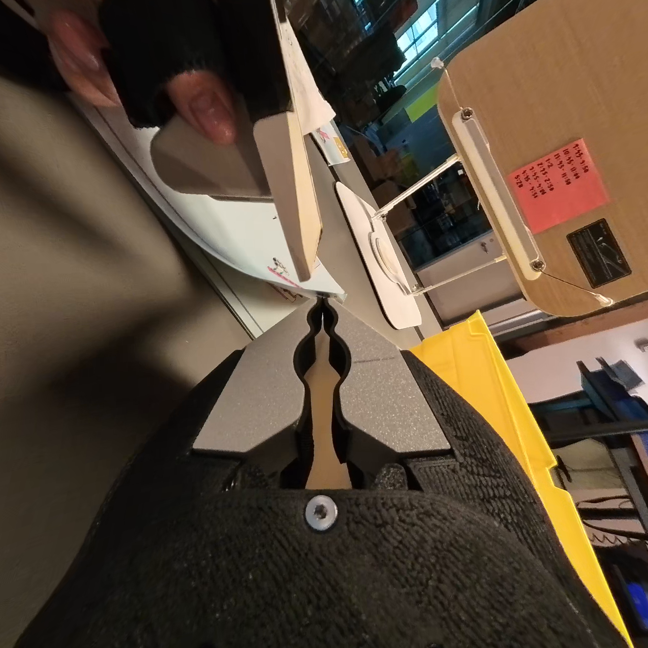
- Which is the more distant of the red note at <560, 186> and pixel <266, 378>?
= red note at <560, 186>
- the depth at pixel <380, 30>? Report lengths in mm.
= 2740
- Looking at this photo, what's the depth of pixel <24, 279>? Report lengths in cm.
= 9.0
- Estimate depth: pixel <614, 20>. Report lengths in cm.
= 28.4
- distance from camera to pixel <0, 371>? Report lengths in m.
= 0.079
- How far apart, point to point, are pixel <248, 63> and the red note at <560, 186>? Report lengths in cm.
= 37.9
